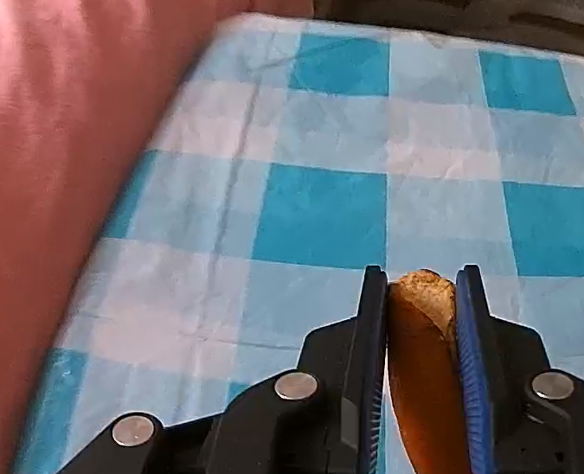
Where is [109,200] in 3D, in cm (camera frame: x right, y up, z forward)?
(-8.6, 1.4, 23.9)

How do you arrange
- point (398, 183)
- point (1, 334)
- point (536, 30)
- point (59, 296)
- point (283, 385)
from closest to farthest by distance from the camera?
point (283, 385)
point (1, 334)
point (59, 296)
point (398, 183)
point (536, 30)

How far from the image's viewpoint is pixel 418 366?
109 mm

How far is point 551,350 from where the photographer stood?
0.621 ft

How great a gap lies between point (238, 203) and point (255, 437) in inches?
6.79

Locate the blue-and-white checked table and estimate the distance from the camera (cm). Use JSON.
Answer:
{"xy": [437, 141], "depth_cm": 25.9}

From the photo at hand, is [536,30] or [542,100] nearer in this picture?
[542,100]

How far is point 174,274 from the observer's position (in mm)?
217

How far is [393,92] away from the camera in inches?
11.13

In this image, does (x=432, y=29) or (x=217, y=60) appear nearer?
(x=217, y=60)

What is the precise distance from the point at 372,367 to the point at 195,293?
0.441ft

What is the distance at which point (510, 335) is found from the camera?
9.3cm

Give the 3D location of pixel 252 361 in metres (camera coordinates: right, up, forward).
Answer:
(-0.016, -0.046, 0.195)

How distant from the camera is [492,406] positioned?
75 millimetres

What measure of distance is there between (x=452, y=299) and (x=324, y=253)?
112 millimetres

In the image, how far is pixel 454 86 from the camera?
28.4 cm

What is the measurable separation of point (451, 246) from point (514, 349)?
138mm

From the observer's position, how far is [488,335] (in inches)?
3.63

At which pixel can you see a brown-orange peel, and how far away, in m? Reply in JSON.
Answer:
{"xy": [450, 439], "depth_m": 0.101}
